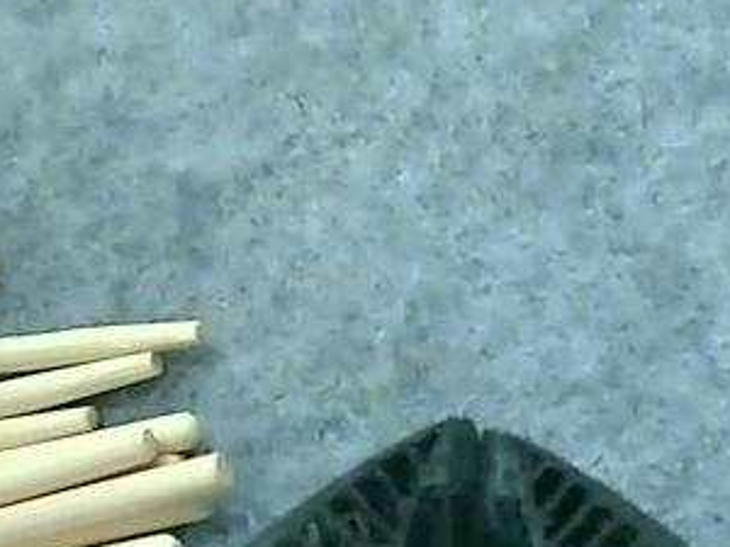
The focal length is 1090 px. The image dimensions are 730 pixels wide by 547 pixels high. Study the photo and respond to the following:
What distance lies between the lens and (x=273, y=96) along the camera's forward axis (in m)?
0.18

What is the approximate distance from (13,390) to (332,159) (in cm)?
6.0

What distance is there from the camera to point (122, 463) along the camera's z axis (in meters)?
0.17

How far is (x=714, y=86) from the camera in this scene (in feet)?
0.51

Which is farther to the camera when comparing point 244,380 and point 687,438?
point 244,380

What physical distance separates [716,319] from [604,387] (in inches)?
0.72

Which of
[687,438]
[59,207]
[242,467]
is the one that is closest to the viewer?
[687,438]

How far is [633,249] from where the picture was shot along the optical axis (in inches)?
6.08

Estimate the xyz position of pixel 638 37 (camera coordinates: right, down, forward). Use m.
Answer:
(0.041, -0.036, 0.163)

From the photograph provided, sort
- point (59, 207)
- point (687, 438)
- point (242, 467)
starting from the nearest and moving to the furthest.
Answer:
point (687, 438) → point (242, 467) → point (59, 207)

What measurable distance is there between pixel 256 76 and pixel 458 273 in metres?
0.05

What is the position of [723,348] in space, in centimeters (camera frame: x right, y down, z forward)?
(4.9, 1.1, 14.6)

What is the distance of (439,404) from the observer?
0.16 meters

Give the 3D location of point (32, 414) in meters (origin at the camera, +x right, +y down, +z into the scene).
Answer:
(-0.050, 0.021, 0.180)

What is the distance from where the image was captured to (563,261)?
0.16 metres

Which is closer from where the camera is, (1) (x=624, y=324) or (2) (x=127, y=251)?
(1) (x=624, y=324)

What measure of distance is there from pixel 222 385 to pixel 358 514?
65mm

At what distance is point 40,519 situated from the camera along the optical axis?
0.17 metres

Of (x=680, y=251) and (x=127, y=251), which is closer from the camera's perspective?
(x=680, y=251)

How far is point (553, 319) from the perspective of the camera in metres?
0.16

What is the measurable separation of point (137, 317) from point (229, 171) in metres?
0.03

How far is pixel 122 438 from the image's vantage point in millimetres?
170
